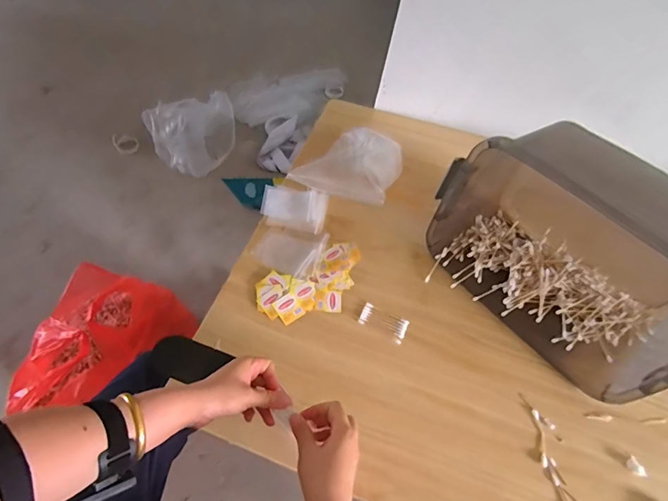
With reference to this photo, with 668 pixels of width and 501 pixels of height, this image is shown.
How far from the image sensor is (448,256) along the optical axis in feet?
2.415

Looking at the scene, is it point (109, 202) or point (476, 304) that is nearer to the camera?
point (476, 304)

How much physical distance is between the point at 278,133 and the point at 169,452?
1243mm

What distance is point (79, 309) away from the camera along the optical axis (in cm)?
92.6

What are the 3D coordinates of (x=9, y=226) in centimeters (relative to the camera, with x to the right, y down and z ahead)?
(-107.7, -7.8, 126.0)

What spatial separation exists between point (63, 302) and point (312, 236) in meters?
0.638

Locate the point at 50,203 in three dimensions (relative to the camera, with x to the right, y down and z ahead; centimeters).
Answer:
(-98.2, -16.4, 132.7)

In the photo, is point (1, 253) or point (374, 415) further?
point (1, 253)

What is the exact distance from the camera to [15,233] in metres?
1.257

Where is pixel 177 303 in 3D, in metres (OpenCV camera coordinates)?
(-0.408, 0.137, 1.028)

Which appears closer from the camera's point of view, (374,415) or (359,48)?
(374,415)

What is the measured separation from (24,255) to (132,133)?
1.916 feet

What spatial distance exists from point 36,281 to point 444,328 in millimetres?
1211

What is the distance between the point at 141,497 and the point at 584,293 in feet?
2.379

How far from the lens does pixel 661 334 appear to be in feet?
2.263

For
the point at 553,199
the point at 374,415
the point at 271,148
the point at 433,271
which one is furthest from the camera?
the point at 271,148

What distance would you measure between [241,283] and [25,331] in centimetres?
88.3

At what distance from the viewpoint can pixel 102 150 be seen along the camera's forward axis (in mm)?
1468

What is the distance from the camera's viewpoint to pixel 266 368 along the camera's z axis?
526mm

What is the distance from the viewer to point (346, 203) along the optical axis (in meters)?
0.785

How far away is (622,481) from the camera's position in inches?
22.78

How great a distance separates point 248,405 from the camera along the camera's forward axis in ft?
1.546

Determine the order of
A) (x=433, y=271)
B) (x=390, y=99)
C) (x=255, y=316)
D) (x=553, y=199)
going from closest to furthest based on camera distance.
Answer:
(x=255, y=316) < (x=433, y=271) < (x=553, y=199) < (x=390, y=99)
